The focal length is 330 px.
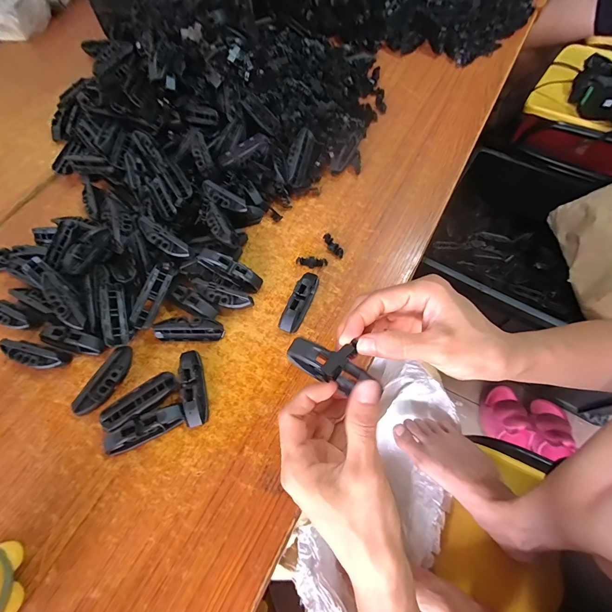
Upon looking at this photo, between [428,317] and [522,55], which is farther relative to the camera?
[522,55]

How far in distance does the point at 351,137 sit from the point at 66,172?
15.76 inches

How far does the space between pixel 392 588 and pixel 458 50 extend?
713mm

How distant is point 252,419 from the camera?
1.019 ft

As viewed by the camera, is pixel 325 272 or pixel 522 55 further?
pixel 522 55

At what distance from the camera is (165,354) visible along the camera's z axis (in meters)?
0.34

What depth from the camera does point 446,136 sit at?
0.47m

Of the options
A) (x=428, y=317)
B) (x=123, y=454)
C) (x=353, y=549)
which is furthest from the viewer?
(x=123, y=454)

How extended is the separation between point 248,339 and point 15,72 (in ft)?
2.38

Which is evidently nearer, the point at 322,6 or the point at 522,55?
the point at 322,6

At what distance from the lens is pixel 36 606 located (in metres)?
0.26

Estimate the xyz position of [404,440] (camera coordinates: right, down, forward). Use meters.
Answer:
(0.141, 0.193, 0.476)

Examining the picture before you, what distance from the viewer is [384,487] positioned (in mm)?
190

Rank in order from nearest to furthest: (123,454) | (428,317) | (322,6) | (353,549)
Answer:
(353,549)
(428,317)
(123,454)
(322,6)

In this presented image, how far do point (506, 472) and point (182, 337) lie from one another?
17.70 inches

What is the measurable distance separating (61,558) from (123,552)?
1.99 inches

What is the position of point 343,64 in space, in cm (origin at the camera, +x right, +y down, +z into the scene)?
(5.5, -35.9, 49.4)

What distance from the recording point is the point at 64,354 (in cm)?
34.5

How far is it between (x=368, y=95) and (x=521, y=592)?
0.70 meters

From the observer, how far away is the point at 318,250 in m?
0.40

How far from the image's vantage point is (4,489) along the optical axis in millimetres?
295

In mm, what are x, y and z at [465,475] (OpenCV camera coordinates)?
(200, 212, 416)

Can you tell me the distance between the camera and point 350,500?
18.8 cm
